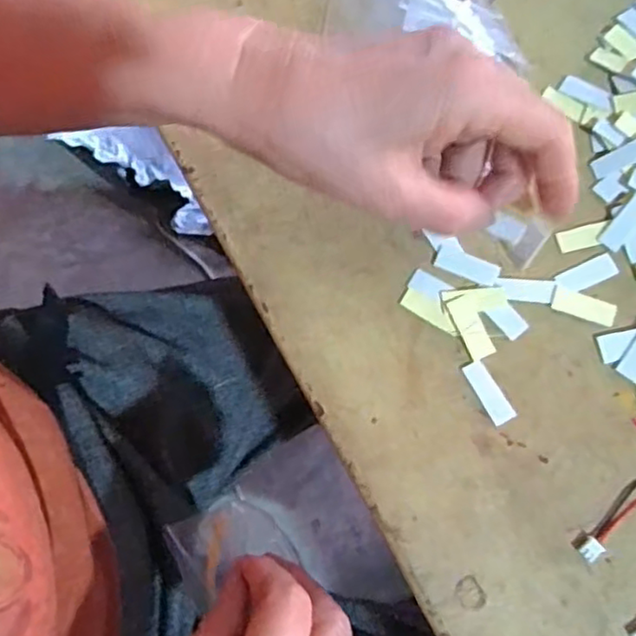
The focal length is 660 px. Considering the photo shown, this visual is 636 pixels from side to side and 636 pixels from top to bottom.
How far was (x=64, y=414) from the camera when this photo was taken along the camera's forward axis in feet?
1.283

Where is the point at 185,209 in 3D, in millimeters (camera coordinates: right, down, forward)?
(-215, -177, 1071)

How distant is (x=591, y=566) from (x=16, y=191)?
1.072 meters

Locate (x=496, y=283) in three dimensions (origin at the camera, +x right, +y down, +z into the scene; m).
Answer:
(0.079, -0.015, 0.291)

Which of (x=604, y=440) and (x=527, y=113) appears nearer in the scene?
(x=527, y=113)

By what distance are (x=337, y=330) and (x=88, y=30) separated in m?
0.153

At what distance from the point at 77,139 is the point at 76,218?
0.131 meters

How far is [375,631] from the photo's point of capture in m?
0.491

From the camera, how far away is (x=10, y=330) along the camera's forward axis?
1.365ft

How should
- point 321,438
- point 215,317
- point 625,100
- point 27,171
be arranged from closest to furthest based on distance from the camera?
point 625,100 → point 215,317 → point 321,438 → point 27,171

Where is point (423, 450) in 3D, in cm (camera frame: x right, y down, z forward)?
(4.4, 5.5, 27.3)

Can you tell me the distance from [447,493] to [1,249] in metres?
1.001

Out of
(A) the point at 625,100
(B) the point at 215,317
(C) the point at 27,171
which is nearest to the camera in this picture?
(A) the point at 625,100

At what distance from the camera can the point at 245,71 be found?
23.0 centimetres

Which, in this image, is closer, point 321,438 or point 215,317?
point 215,317

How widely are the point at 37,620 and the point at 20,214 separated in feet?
3.095

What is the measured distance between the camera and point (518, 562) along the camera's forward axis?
0.865 feet

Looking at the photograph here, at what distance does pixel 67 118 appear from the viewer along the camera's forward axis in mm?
307

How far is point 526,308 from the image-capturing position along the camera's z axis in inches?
11.42

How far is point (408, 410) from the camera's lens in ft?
0.915

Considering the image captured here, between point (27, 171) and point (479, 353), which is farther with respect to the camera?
point (27, 171)

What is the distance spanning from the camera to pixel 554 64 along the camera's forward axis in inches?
12.68
